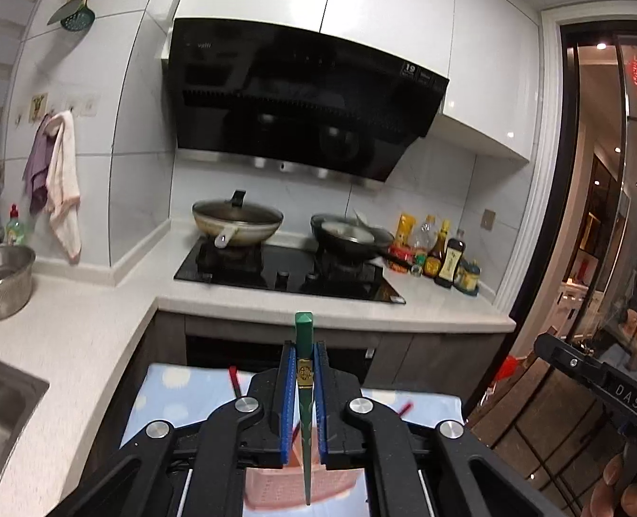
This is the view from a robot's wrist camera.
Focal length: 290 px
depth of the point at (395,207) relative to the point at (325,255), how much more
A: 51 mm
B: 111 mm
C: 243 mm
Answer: C
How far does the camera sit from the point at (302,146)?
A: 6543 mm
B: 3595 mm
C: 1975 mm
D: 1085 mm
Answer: D
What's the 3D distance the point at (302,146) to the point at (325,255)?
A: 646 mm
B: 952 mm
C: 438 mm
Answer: C
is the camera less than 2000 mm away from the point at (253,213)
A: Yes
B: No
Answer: A
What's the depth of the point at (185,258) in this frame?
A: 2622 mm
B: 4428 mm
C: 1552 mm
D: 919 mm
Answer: D
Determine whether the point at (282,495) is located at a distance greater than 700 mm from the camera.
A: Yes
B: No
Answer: B
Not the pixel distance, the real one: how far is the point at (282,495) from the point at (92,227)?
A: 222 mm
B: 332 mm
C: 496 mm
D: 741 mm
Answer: D
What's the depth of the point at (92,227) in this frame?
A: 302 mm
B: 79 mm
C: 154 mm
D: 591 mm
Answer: D
